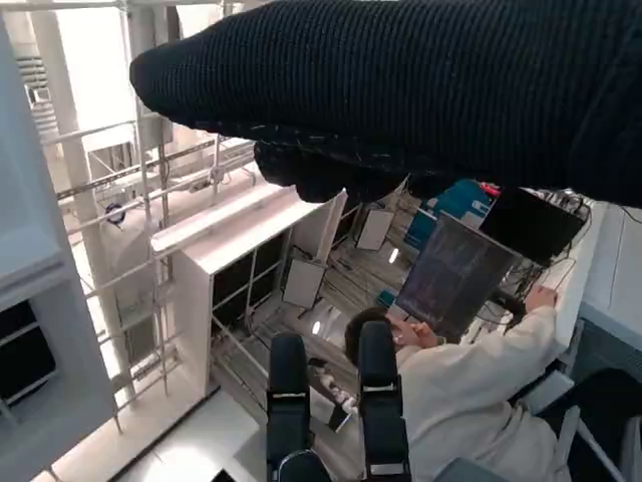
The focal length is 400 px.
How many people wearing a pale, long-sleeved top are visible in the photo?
One person
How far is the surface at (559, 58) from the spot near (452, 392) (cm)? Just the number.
85.6
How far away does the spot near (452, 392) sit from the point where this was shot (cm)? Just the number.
80.9
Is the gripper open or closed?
The gripper appears to be open, as there is a gap between its black fingers.
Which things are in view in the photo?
Robot fingers, a black ribbed object, a person, monitors, metal railings, white structures
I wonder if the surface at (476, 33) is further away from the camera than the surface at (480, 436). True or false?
False
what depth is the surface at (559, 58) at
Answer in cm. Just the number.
5.5
